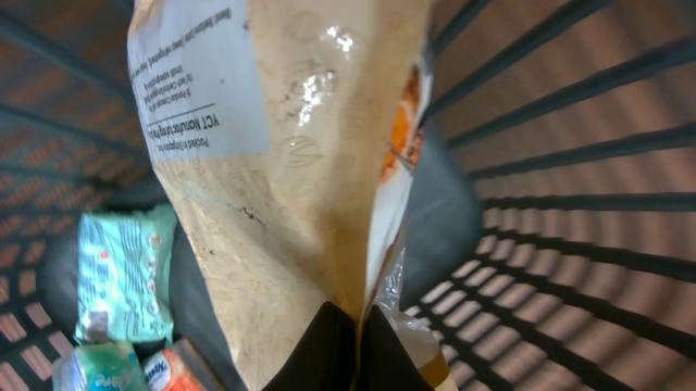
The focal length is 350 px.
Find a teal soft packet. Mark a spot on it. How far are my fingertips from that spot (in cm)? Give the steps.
Where the fingertips would meet: pixel (345, 321), depth ≈ 9.5 cm
Teal soft packet: pixel (124, 314), depth ≈ 28.9 cm
Forward = object depth − fingertip depth = 28.9 − 9.5 = 19.4 cm
Right of the fingertips ≈ -18.5 cm
Down from the fingertips ≈ 6.4 cm
Total distance = √(forward² + right² + down²) = √(19.4² + (-18.5)² + 6.4²) = 27.6 cm
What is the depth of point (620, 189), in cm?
18.9
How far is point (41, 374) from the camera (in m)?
0.254
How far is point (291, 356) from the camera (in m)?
0.065
